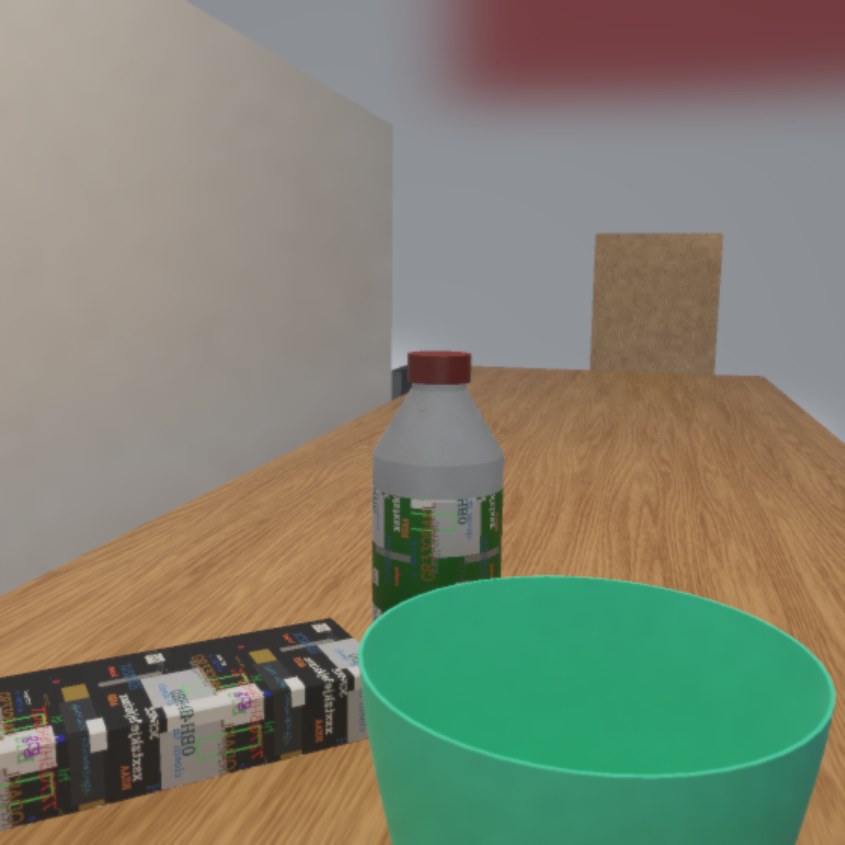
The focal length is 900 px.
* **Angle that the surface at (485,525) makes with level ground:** 90 degrees
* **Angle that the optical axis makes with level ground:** 9 degrees
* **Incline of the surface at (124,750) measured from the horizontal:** 90 degrees
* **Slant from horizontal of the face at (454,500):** 89 degrees
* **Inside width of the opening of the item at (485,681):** 14 centimetres
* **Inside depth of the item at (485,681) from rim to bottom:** 8 centimetres
